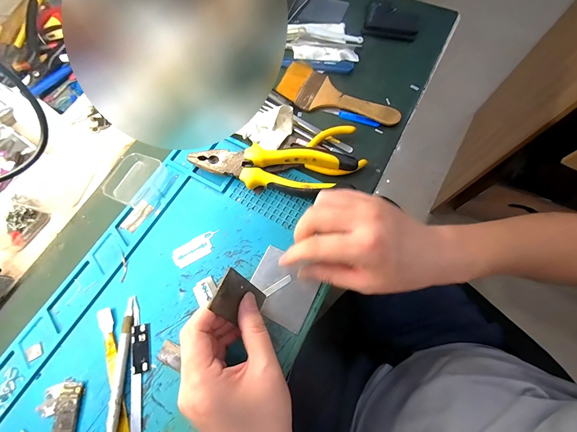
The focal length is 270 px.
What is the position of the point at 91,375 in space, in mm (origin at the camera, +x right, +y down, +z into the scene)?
(-189, 153, 254)

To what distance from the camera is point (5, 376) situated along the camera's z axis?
25.5 cm

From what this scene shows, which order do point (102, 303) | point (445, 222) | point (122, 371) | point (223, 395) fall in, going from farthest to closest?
point (445, 222), point (102, 303), point (122, 371), point (223, 395)

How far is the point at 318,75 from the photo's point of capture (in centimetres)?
36.2

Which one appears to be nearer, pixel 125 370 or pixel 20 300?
pixel 125 370

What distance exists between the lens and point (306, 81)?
1.163 ft

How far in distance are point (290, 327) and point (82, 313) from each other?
0.215 m

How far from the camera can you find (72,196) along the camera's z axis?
1.062 ft

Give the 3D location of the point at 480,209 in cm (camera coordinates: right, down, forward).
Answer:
(68.1, -2.2, 94.0)

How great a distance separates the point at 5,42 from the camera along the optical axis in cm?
37.4

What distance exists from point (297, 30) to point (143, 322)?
1.343ft

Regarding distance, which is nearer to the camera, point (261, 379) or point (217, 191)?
point (261, 379)

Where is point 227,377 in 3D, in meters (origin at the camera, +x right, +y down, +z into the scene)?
(-0.043, 0.114, 0.187)

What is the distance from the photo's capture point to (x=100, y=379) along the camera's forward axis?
252 mm

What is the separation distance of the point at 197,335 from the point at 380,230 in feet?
0.521

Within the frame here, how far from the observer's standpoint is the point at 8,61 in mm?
372

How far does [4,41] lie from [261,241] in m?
0.470

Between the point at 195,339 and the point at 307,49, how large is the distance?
382 millimetres

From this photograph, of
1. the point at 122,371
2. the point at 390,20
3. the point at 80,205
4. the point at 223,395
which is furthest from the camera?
the point at 390,20

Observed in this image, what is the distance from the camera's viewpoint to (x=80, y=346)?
0.856 feet

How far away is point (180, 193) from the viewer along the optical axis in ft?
1.035

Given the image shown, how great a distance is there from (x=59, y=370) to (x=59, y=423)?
44 mm

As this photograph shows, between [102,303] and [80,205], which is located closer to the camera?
[102,303]
